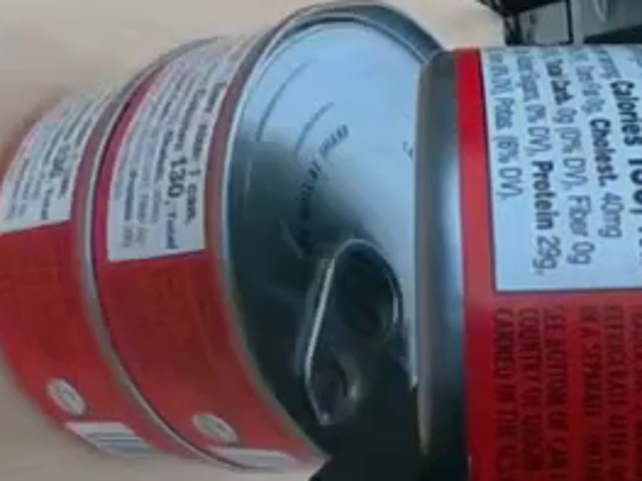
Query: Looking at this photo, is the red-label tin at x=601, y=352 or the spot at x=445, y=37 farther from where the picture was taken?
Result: The spot at x=445, y=37
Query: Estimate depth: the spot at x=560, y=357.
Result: 6.6 centimetres
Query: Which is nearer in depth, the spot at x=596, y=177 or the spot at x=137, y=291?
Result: The spot at x=596, y=177
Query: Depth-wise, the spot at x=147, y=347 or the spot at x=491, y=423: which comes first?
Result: The spot at x=491, y=423
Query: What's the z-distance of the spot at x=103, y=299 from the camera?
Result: 13.9 centimetres
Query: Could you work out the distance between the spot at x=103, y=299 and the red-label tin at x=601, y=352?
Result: 9.4 centimetres
